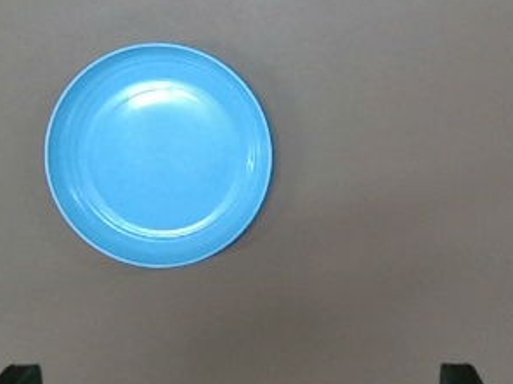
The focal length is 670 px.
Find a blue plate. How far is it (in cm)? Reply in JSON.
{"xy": [160, 151], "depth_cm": 60.5}
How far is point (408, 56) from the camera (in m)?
0.613
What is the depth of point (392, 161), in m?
0.619
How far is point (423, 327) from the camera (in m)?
0.630
